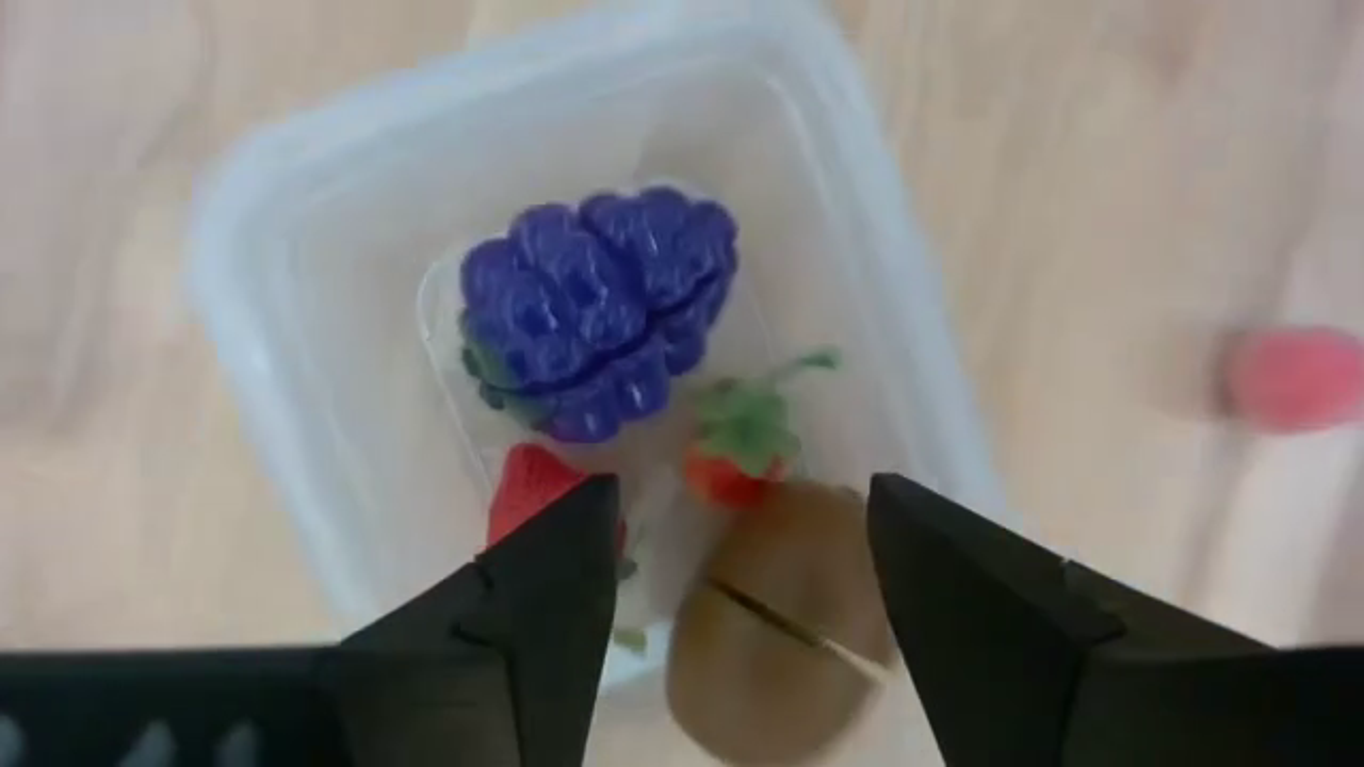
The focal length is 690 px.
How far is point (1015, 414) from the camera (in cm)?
19.3
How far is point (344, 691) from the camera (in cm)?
3.6
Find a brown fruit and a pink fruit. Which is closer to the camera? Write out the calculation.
Brown fruit: at (770, 693), depth ≈ 13.7 cm
Pink fruit: at (1294, 365), depth ≈ 18.2 cm
Comparison: 13.7 < 18.2
Closer: brown fruit
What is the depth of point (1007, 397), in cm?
19.2
